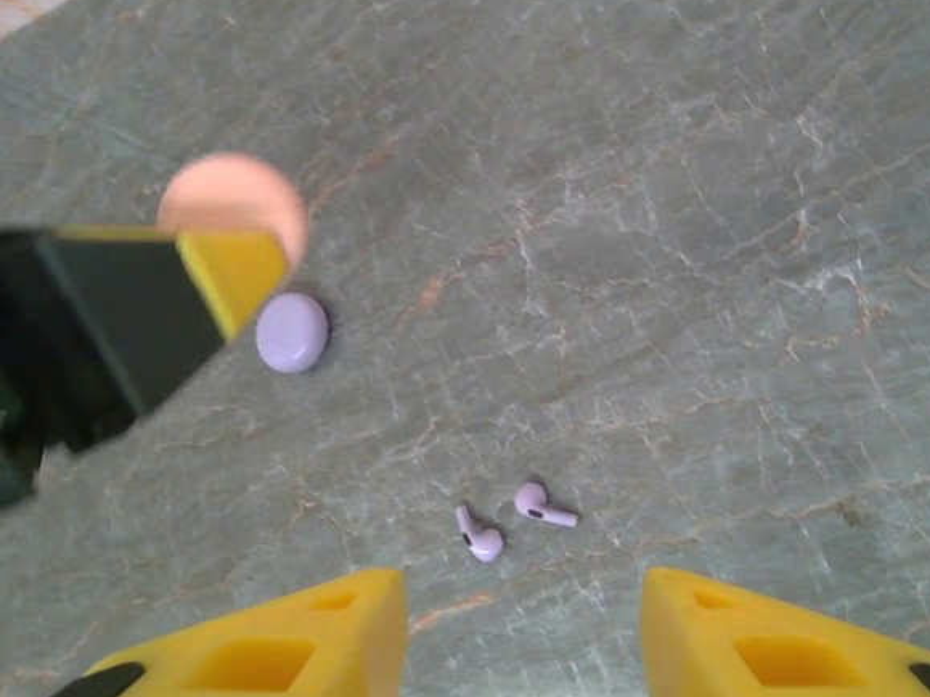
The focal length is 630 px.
Input: For someone facing the lens head-on, which arm, left or right, could reach the round light purple disc without crossing their body?
Output: right
Input: From the camera's view, which of the two is not the rightmost: the round light purple disc or the pink earbud at (530, 500)?
Output: the round light purple disc
